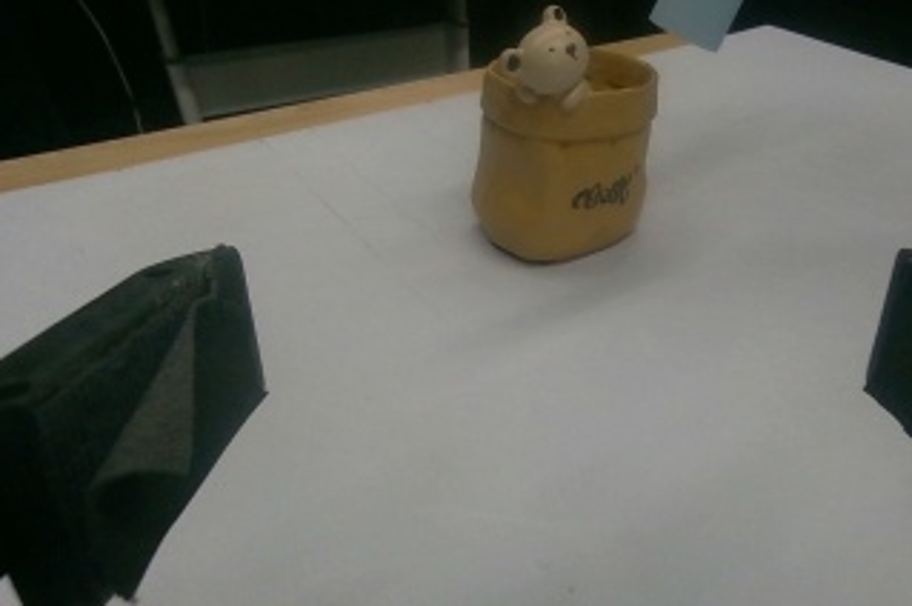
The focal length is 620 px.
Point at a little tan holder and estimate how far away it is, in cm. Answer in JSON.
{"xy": [561, 175], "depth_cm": 26.2}
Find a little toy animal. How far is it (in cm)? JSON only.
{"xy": [547, 61], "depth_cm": 22.8}
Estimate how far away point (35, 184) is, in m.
0.357
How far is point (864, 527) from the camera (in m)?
0.186
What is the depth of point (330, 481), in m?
0.191
